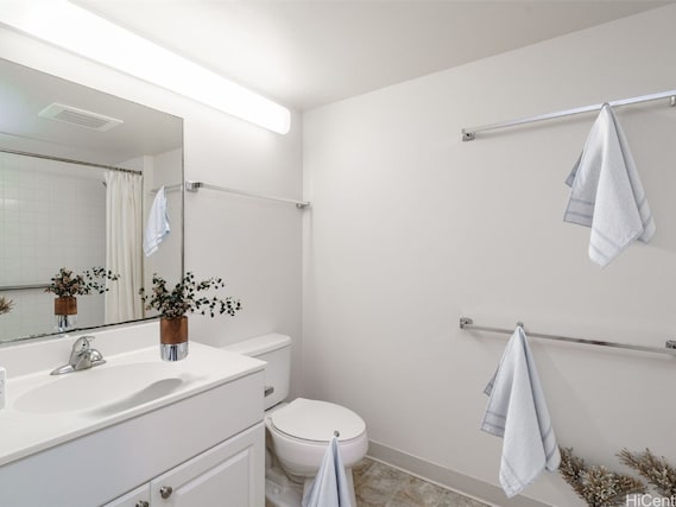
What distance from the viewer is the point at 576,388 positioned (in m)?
1.47

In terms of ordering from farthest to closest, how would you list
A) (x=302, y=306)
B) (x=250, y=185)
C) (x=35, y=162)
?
(x=302, y=306) → (x=250, y=185) → (x=35, y=162)

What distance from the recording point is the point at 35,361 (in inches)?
47.3

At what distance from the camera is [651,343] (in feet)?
4.36

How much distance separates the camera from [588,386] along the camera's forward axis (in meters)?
1.45

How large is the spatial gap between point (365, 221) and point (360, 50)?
2.87 ft

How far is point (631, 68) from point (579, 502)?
6.00 ft

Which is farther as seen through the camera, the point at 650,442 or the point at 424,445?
the point at 424,445

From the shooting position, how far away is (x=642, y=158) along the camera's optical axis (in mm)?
1340

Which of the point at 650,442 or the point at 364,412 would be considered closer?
the point at 650,442

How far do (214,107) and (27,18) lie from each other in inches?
27.5

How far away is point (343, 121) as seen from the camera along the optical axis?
211 centimetres

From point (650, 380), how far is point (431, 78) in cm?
167

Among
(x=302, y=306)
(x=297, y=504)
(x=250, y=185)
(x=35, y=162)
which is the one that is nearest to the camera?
(x=35, y=162)

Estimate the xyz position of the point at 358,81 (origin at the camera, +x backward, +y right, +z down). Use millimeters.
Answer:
(-1883, 112, -946)

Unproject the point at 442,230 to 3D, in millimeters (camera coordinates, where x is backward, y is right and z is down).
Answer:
(-1778, 545, -118)

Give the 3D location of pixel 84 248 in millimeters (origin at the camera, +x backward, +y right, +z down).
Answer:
(-1343, -978, -18)

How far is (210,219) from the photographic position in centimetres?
177

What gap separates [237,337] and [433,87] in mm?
1703

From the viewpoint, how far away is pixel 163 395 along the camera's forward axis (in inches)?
44.9

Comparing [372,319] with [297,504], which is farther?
[372,319]

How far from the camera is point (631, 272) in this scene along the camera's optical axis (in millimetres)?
1362

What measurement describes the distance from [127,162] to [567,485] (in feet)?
7.69
